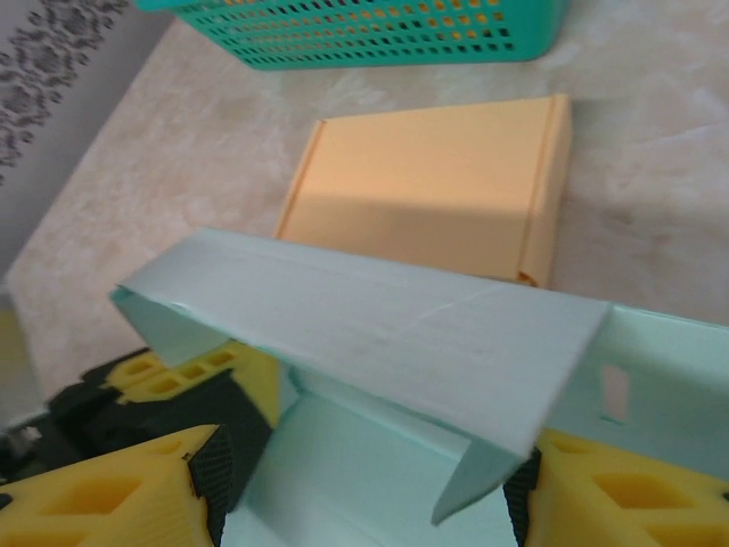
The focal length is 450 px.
Direction to move the gripper sideways, away from the paper box located at 431,375: left.
Considering only the image's vertical axis, the way the tan box located at 451,188 lies from the paper box located at 431,375 is up.
Pushing the paper box located at 431,375 to the tan box located at 451,188 moves it, in depth from the camera, farther
The sideways direction that takes the gripper away from the tan box located at 451,188 is left.
